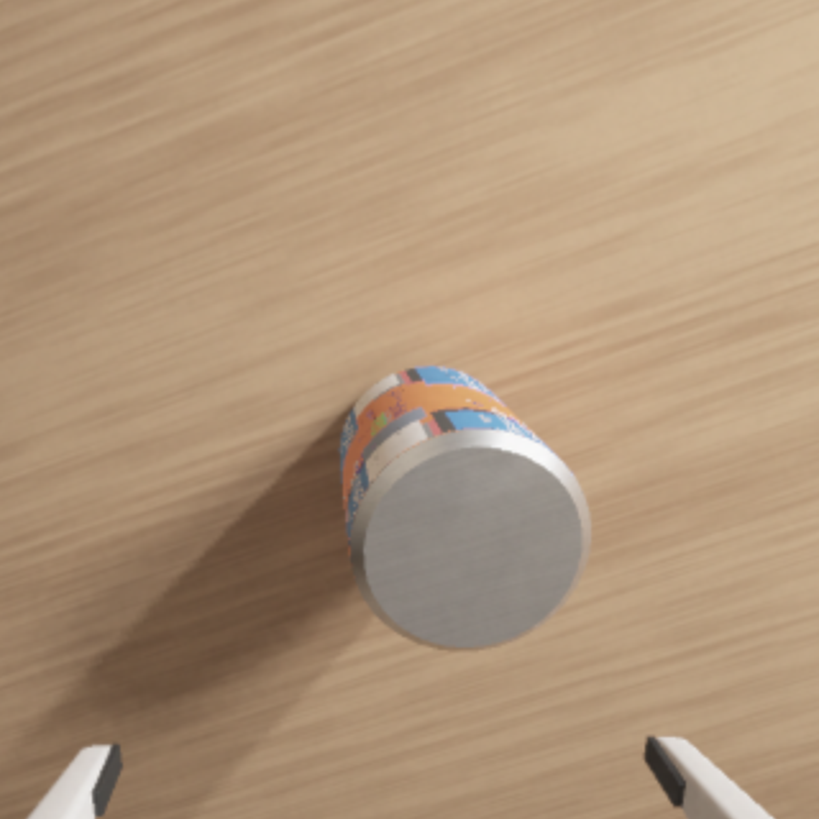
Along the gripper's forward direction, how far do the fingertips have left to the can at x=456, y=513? About 8.5 cm.
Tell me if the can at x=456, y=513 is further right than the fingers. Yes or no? Yes.
